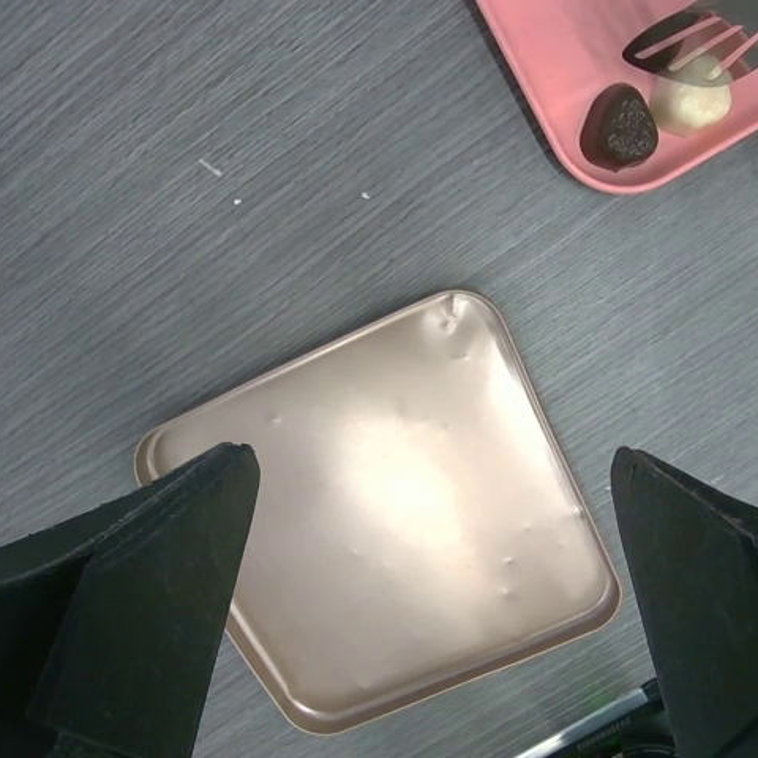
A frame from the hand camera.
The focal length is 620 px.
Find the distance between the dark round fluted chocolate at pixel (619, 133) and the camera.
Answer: about 0.245 m
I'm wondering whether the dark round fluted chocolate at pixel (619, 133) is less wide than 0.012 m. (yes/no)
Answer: no
